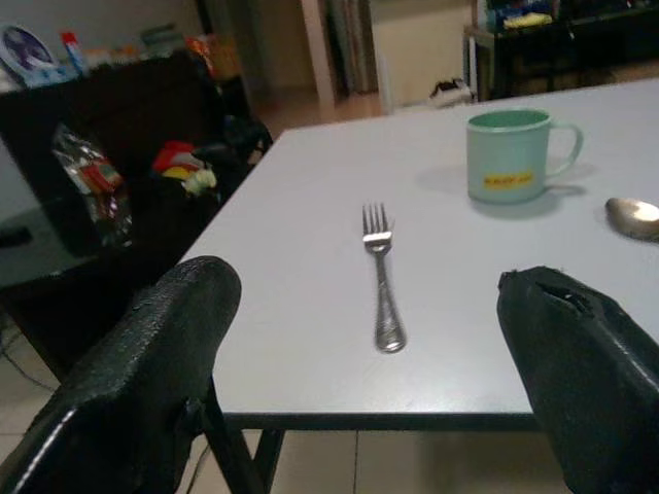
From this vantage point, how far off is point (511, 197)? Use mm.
433 millimeters
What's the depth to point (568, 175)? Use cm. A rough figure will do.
47 centimeters
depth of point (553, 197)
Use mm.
433 millimeters
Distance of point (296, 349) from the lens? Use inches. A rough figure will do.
12 inches
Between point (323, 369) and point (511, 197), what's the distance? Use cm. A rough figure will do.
27 centimeters
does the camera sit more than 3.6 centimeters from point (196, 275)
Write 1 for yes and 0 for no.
1
